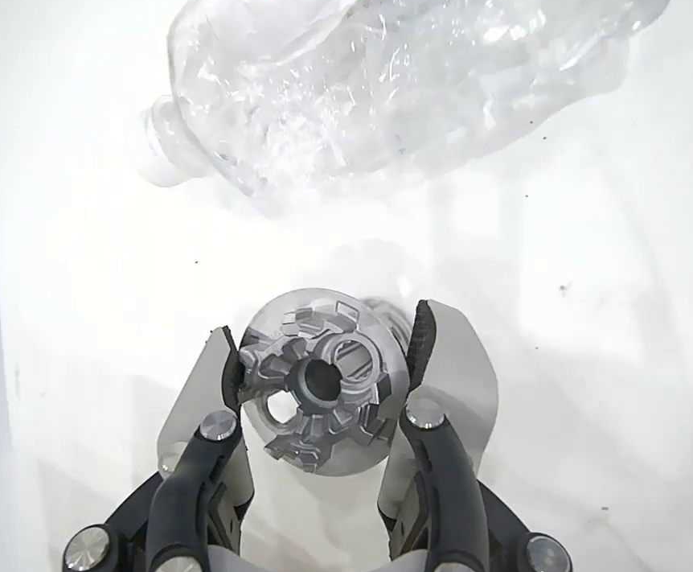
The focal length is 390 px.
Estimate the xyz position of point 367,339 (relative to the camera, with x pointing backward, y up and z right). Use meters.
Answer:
(-0.114, -0.015, 0.005)

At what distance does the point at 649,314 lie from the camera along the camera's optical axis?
126mm

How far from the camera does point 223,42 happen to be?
0.118 meters

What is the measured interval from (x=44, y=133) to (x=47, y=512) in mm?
297

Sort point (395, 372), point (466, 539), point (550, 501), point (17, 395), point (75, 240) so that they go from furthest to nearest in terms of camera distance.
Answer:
1. point (17, 395)
2. point (75, 240)
3. point (550, 501)
4. point (395, 372)
5. point (466, 539)

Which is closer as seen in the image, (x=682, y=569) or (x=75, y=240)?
(x=682, y=569)

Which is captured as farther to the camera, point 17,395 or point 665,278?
point 17,395

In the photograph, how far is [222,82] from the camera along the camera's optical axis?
4.83 inches

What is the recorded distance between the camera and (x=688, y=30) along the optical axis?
112 mm

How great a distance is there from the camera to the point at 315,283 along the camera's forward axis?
171 mm

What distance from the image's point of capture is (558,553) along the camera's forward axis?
64 mm

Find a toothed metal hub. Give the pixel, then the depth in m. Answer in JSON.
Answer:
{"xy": [318, 395], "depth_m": 0.112}

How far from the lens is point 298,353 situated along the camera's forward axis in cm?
11.4

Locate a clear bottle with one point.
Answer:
[419,48]

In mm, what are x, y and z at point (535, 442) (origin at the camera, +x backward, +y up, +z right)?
(-144, -61, 73)

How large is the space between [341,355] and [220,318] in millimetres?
103

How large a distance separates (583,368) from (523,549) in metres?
0.090

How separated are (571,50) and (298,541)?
0.810 ft

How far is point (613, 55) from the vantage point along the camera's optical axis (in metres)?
0.121
